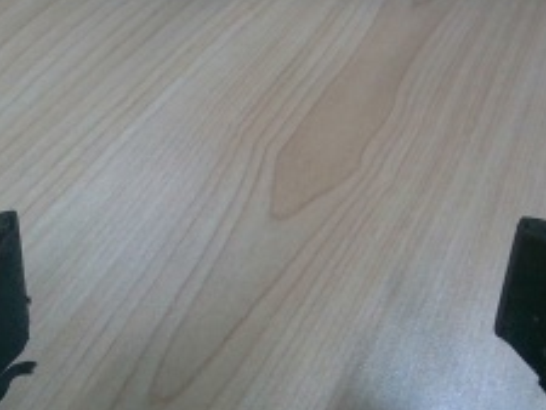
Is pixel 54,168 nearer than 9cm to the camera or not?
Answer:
No.
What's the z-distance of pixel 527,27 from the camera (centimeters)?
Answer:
22.5cm.
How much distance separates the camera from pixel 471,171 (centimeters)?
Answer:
16.9cm.
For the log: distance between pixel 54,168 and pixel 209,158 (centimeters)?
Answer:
4.5cm.
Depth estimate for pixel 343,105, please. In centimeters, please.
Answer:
18.0cm.
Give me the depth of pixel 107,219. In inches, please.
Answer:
5.4in.
